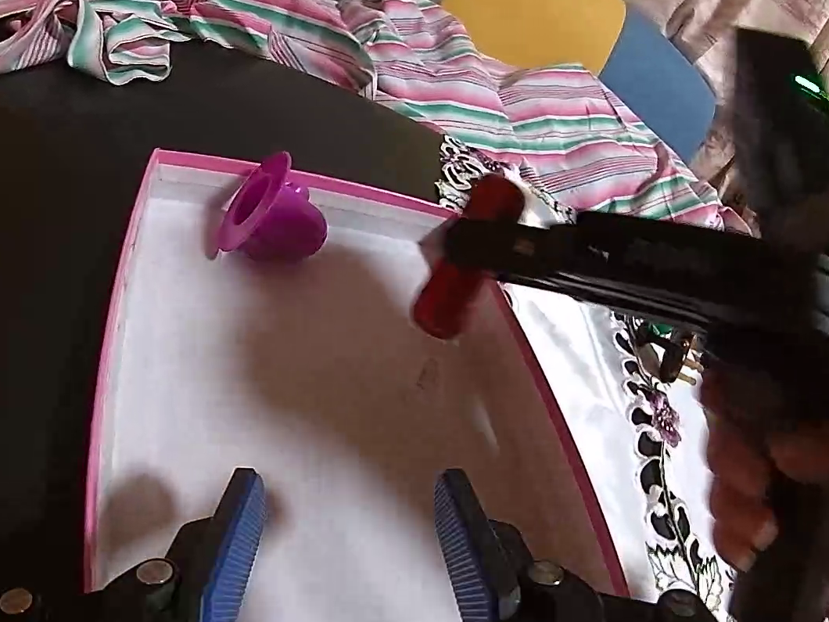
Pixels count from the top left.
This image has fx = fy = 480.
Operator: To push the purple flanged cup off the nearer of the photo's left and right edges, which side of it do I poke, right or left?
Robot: right
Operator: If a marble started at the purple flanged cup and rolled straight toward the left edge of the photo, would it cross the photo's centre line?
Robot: no
